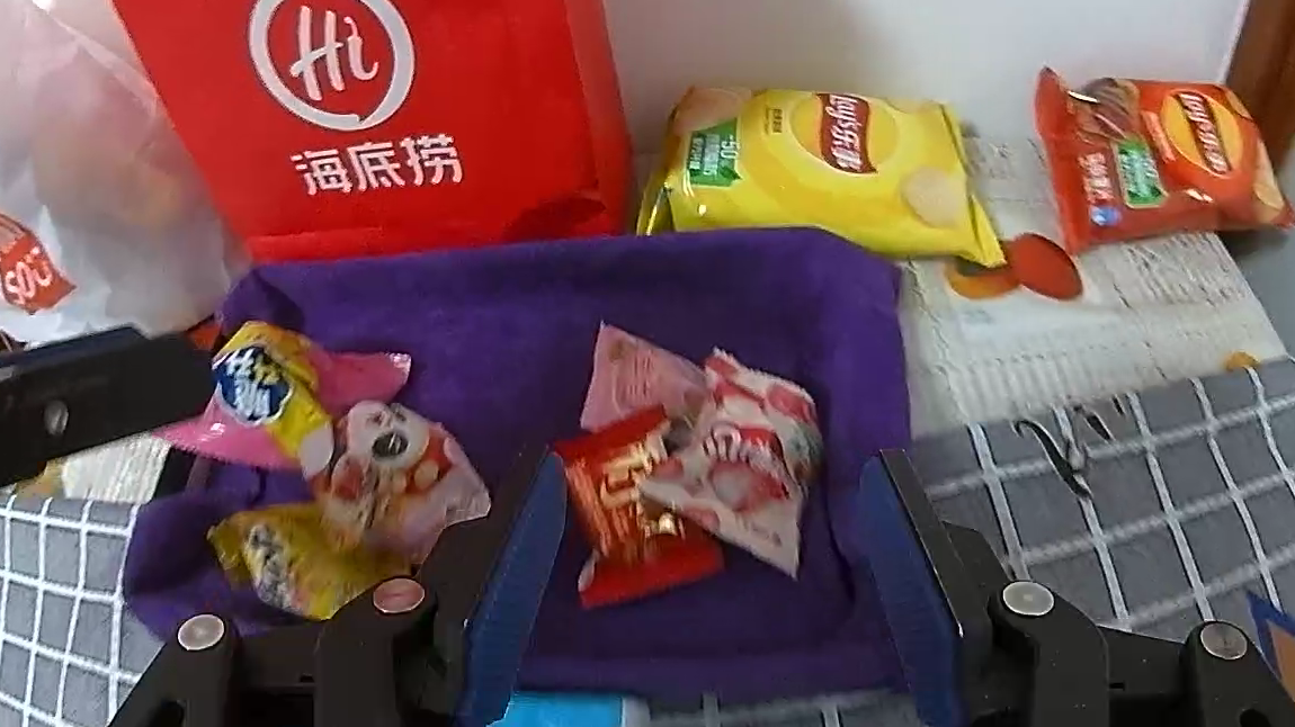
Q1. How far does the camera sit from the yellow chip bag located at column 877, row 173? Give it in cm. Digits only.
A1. 35.6

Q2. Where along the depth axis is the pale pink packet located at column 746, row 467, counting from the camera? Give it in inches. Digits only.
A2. 10.0

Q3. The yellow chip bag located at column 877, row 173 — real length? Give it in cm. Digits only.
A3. 16.6

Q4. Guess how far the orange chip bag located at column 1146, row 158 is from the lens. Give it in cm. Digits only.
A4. 35.7

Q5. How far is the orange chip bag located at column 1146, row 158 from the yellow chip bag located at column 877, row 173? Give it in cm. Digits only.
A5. 17.7

